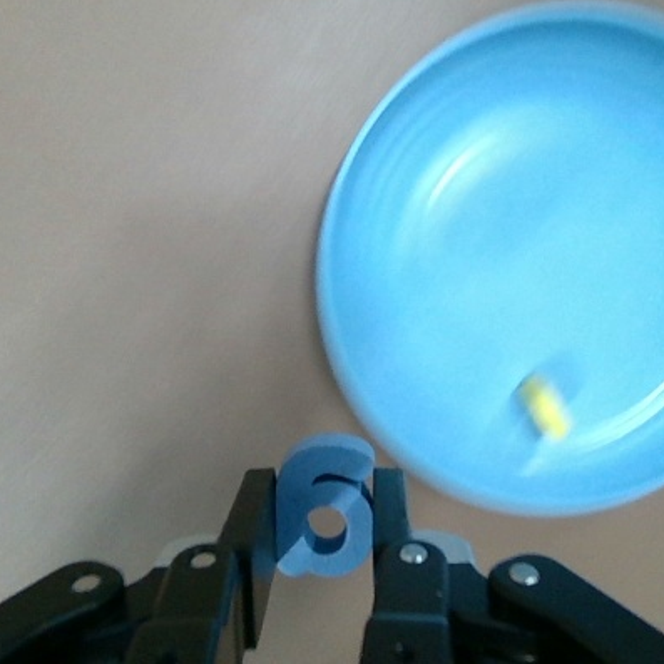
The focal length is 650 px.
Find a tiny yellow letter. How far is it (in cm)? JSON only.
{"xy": [546, 405], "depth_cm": 25.9}
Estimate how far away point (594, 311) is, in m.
0.28
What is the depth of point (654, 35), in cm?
24.7
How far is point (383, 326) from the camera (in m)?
0.26
